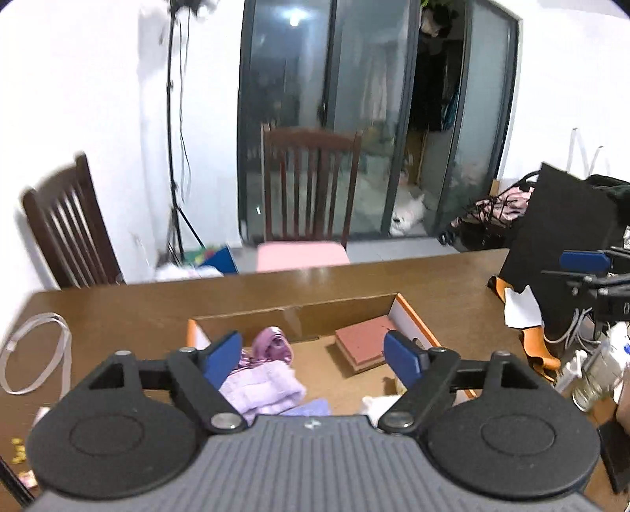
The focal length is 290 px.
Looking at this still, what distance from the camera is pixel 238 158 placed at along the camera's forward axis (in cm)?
170.8

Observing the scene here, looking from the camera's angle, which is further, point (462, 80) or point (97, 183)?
point (462, 80)

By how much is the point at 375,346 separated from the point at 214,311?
0.282 metres

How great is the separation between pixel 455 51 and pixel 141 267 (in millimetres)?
2937

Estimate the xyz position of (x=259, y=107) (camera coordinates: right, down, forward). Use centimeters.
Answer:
(-34.7, -98.8, 165.9)

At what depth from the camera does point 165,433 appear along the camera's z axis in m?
0.050

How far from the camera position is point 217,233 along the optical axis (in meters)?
1.901

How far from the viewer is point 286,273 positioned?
619 millimetres

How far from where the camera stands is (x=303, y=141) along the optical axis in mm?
1080

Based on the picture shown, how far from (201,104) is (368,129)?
1.155 metres

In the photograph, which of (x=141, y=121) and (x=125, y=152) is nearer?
(x=125, y=152)

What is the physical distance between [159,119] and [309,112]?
0.962m

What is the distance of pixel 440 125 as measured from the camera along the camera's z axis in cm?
253.3

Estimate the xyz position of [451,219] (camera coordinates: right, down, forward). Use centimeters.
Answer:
(126.4, -40.5, 248.1)

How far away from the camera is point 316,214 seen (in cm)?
144.5

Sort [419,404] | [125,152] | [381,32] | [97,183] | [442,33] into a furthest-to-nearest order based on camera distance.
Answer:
[442,33]
[381,32]
[125,152]
[97,183]
[419,404]

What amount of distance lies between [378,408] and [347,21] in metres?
2.089

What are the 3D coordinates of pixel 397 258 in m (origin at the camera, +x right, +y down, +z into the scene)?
(0.637, -0.039, 2.188)

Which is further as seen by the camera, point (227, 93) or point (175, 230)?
point (175, 230)

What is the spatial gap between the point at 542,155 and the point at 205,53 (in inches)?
105.07

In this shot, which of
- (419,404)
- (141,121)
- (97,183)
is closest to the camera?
(419,404)

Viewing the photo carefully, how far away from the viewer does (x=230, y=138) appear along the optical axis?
5.232 ft

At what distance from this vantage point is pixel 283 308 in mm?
423
